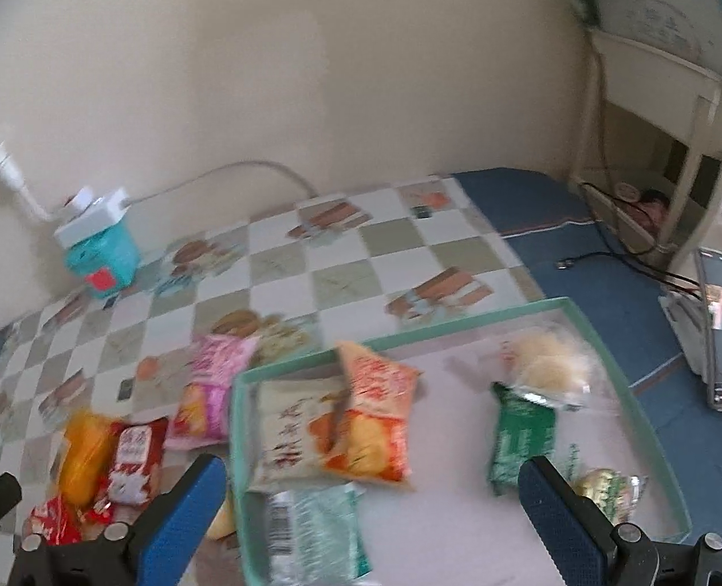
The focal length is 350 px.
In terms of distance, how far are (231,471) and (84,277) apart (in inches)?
14.11

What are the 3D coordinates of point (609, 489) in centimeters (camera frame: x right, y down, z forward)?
(16.8, 12.3, 16.4)

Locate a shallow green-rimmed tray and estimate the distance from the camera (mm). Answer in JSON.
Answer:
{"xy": [468, 561], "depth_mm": 168}

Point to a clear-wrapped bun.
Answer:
(548, 371)

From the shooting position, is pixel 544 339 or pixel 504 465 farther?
pixel 544 339

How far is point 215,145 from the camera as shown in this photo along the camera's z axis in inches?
16.02

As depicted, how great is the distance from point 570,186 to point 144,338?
0.67 metres

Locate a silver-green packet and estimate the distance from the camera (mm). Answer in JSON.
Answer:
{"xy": [315, 533], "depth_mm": 168}

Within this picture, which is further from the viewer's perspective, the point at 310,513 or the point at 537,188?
the point at 537,188

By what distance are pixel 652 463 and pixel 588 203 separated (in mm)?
408

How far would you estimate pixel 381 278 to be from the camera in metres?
0.36

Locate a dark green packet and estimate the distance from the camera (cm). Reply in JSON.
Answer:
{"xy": [521, 437], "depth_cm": 20.1}

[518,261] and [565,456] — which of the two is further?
[518,261]

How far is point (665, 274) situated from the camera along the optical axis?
31.9cm

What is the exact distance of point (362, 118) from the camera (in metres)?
0.44

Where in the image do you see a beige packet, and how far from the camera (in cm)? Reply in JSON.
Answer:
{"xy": [288, 431], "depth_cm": 23.0}

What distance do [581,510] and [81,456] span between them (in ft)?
1.12

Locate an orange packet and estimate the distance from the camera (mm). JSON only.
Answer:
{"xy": [372, 414], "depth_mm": 214}

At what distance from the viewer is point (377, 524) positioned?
194 millimetres

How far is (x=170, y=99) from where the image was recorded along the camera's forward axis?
34.6 cm

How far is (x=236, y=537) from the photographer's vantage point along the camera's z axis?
0.19 metres

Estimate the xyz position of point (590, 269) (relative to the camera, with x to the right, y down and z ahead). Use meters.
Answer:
(0.265, -0.038, 0.350)

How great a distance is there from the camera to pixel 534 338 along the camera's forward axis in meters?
0.23
